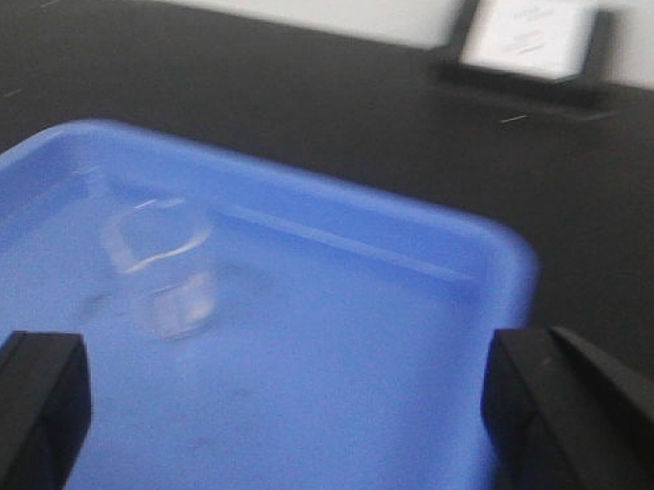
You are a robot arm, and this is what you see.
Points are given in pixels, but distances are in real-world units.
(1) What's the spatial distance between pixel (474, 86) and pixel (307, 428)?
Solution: Approximately 391 millimeters
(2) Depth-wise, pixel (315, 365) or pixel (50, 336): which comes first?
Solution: Pixel (50, 336)
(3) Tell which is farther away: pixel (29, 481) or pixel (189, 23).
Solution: Pixel (189, 23)
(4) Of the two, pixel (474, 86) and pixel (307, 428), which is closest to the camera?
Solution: Pixel (307, 428)
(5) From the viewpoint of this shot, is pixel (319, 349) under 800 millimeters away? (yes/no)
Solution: Yes
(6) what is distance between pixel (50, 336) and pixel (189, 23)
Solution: Approximately 670 millimeters
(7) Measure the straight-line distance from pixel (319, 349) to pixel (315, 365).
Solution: Approximately 11 millimeters
